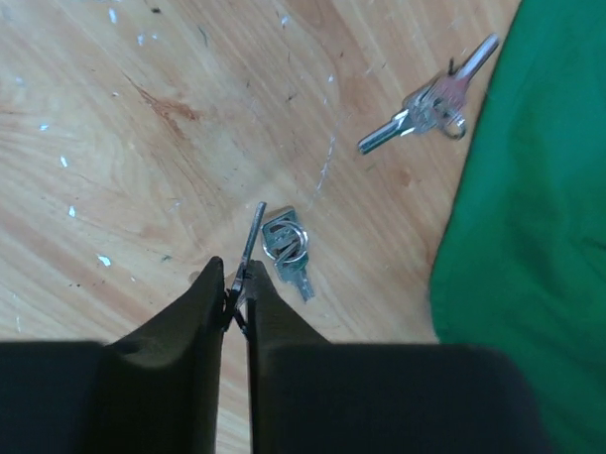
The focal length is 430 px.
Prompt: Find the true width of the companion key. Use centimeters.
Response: about 1.7 centimetres

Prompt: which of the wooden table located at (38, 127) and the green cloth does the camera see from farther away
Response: the green cloth

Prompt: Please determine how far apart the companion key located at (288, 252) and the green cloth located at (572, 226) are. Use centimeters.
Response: about 16.4 centimetres

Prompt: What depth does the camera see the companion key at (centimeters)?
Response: about 20.2 centimetres

